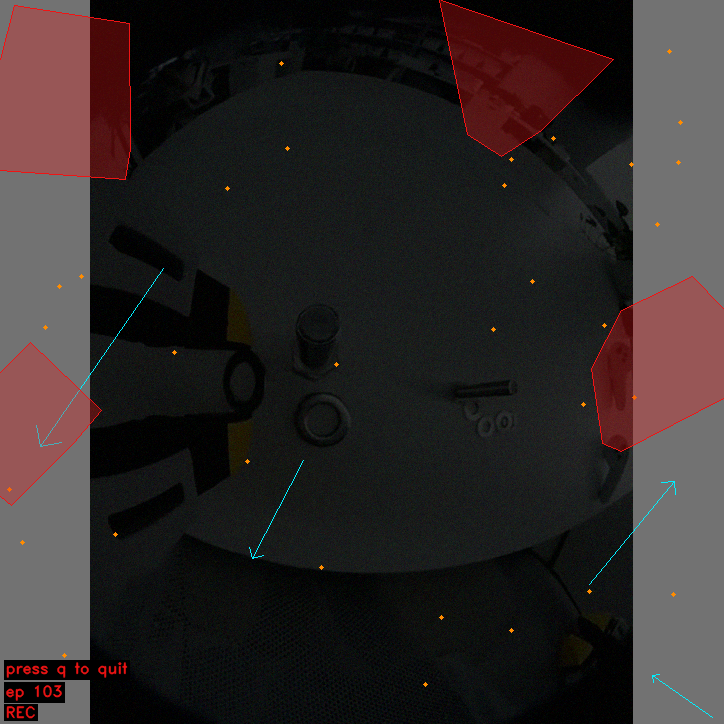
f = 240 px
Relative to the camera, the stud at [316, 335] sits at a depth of nine centimetres.
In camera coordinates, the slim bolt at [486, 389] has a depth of fourteen centimetres.
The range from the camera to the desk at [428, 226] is twenty centimetres.
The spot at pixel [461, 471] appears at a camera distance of eighteen centimetres.
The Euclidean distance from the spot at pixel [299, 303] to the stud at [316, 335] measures nine centimetres.
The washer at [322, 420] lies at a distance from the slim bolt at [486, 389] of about eleven centimetres.
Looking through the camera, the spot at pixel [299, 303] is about seventeen centimetres away.
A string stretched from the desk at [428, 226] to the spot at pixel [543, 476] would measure thirty-one centimetres.
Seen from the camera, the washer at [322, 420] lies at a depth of sixteen centimetres.
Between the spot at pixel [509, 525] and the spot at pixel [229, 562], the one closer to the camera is the spot at pixel [229, 562].
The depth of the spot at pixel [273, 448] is fifteen centimetres.
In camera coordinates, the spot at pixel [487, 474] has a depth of eighteen centimetres.
